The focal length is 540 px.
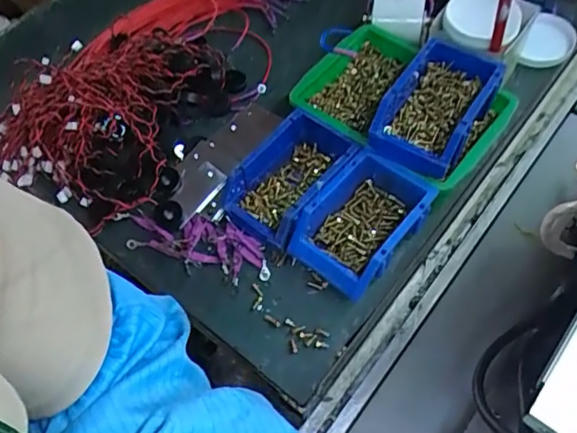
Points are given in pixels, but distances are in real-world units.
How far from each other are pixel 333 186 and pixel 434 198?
0.121m

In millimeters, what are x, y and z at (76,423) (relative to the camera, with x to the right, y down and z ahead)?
(-103, 100, 264)

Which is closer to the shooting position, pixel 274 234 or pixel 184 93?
pixel 274 234

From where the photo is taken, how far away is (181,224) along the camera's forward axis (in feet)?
2.290

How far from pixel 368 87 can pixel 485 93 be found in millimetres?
179

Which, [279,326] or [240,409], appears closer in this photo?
[240,409]

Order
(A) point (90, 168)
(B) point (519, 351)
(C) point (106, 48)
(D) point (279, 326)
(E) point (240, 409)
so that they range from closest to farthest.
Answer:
(E) point (240, 409)
(B) point (519, 351)
(D) point (279, 326)
(A) point (90, 168)
(C) point (106, 48)

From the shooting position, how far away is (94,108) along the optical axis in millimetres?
703

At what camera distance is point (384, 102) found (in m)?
0.649

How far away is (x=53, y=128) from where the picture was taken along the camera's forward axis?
0.690 metres

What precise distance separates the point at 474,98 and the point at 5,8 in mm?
1312

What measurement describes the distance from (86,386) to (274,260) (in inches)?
15.94

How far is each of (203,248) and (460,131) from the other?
13.14 inches

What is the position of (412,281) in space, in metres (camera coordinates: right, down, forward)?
(0.155, 0.081, 0.678)

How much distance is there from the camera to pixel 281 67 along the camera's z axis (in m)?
0.850

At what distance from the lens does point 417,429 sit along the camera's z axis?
0.593 metres

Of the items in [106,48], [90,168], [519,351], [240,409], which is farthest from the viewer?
[106,48]

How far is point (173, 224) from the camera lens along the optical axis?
2.269 ft

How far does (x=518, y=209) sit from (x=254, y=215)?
35.6 cm

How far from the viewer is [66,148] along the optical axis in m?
0.699

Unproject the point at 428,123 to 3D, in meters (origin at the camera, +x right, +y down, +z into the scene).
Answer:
(0.175, -0.116, 0.681)

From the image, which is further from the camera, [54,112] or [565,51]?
[565,51]

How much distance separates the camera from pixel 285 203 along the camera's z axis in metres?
0.696
